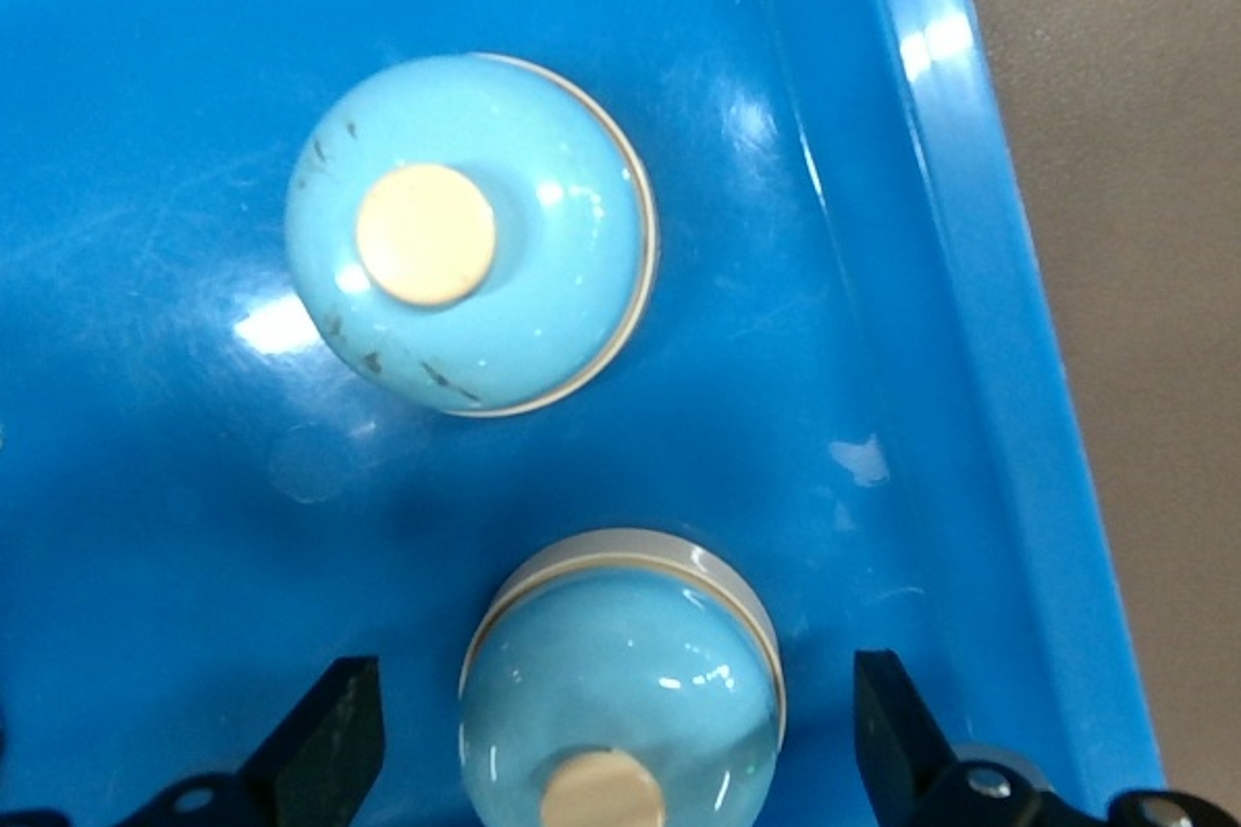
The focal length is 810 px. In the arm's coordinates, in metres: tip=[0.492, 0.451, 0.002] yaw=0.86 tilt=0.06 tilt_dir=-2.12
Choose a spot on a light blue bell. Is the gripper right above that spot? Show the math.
Light blue bell: pixel (622, 684)
Where the gripper would land: (617, 667)
Offset right in the image ≈ 0.005 m
Offset up in the image ≈ 0.014 m (measured in the arm's xy plane; from this camera angle, the point appears below the landing spot)
Image right, in the arm's axes = (cos(yaw), sin(yaw)) = (cos(0.86), sin(0.86)) = (0.652, 0.758)
Image up, in the arm's axes = (-sin(yaw), cos(yaw)) = (-0.758, 0.652)
Move = offset right * image right + offset up * image up = 0.005 * (0.652, 0.758) + 0.014 * (-0.758, 0.652) = (-0.007, 0.013) m
New position = tip + move = (0.492, 0.451) + (-0.007, 0.013) = (0.485, 0.464) m
Length of the move = sqrt((-0.007)^2 + 0.013^2) = 0.015 m
Lined up (within 0.02 m)? 0.015 < 0.02, so yes
